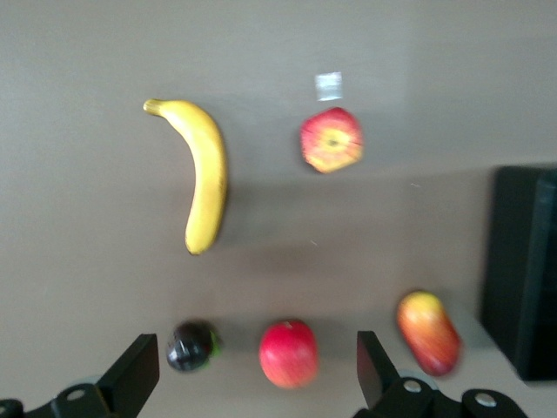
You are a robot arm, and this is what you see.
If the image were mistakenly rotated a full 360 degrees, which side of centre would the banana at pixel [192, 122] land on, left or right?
left
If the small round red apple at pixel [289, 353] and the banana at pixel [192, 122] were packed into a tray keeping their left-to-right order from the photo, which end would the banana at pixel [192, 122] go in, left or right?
left
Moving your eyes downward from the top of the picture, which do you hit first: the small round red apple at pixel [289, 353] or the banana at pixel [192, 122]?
the banana
